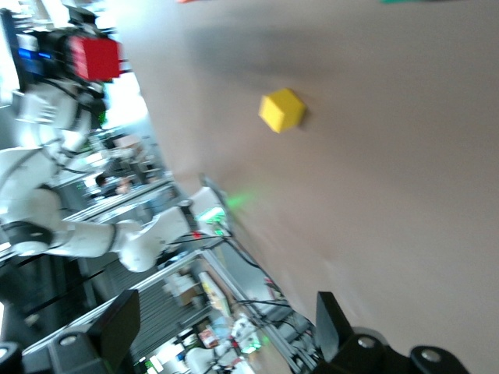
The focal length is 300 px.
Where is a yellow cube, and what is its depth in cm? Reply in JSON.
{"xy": [281, 108], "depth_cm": 49.6}
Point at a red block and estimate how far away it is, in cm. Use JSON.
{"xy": [96, 56], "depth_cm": 43.8}
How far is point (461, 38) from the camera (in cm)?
28.4
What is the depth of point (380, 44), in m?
0.35
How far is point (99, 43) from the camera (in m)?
0.43
